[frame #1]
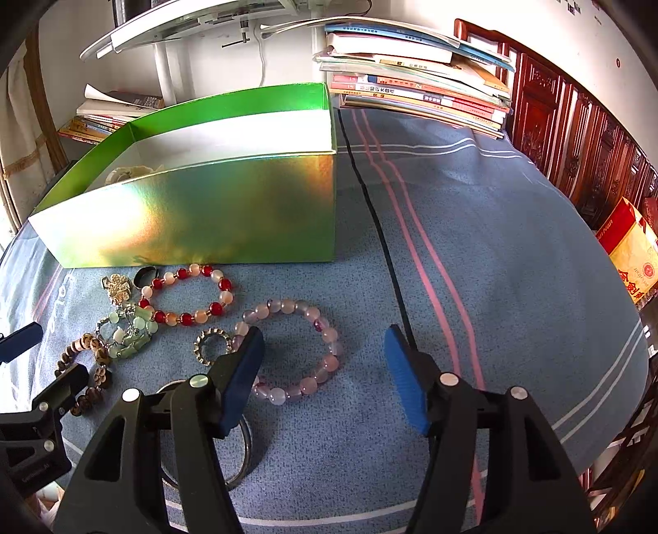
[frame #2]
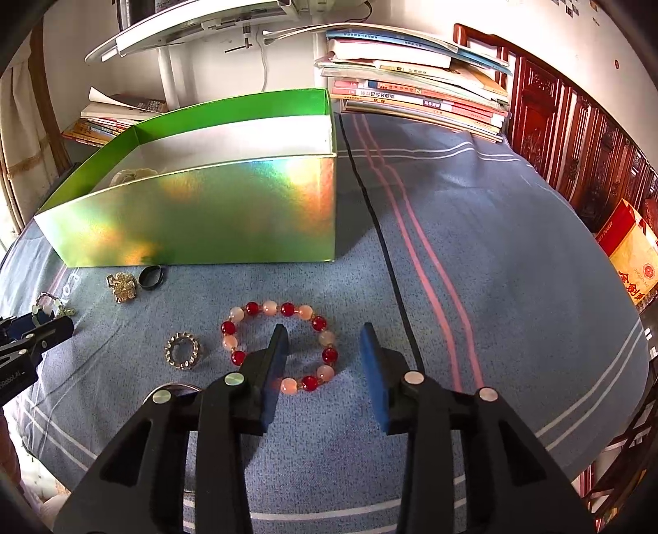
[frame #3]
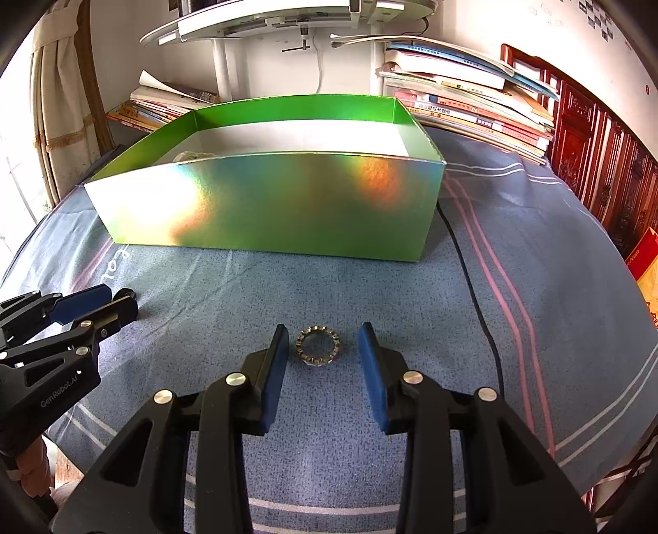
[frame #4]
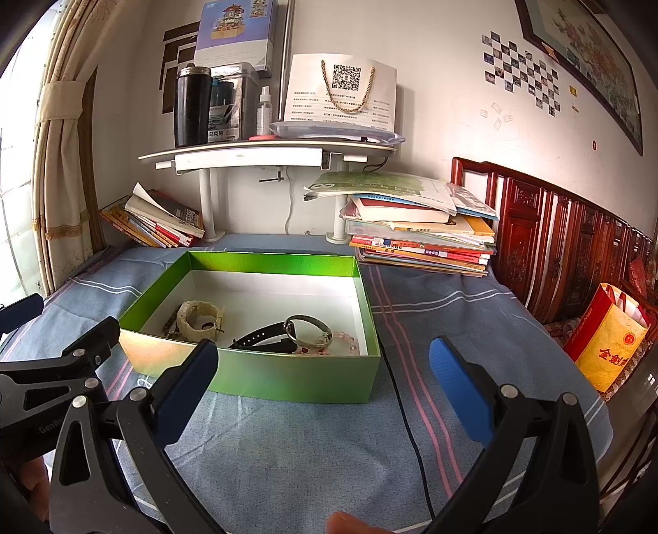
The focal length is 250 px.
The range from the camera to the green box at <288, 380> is 21.2 cm.
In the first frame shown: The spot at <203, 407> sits 6.2 cm from the camera.
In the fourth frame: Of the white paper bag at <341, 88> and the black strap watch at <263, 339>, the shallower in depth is the black strap watch.
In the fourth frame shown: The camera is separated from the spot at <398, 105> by 55.8 cm.
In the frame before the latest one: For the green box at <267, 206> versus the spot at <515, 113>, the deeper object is the spot at <515, 113>.
